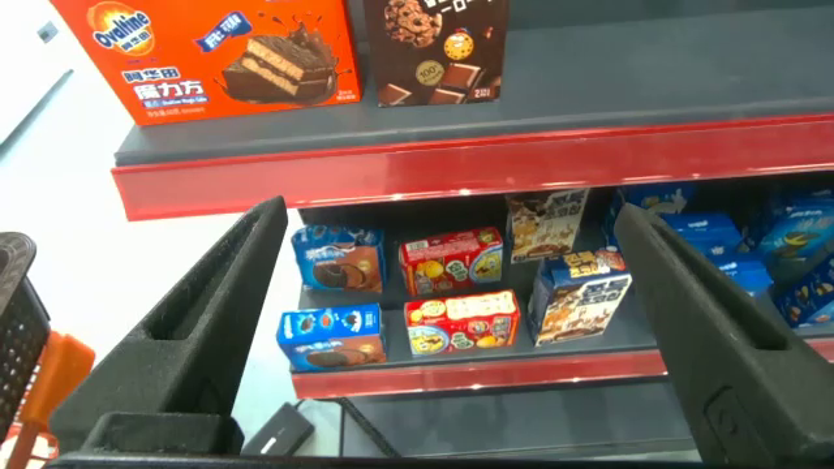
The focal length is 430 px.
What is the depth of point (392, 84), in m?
0.286
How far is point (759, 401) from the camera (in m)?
0.073
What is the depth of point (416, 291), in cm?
64.3
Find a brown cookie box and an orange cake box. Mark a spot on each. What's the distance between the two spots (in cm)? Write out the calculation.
Brown cookie box: at (437, 47), depth ≈ 26.6 cm
Orange cake box: at (223, 59), depth ≈ 27.4 cm
Gap in the image plane ≈ 13.6 cm
Depth gap = 27.4 − 26.6 = 0.8 cm
Distance = √(gap in the image plane² + depth gap²) = √(13.6² + 0.8²) = 13.6 cm
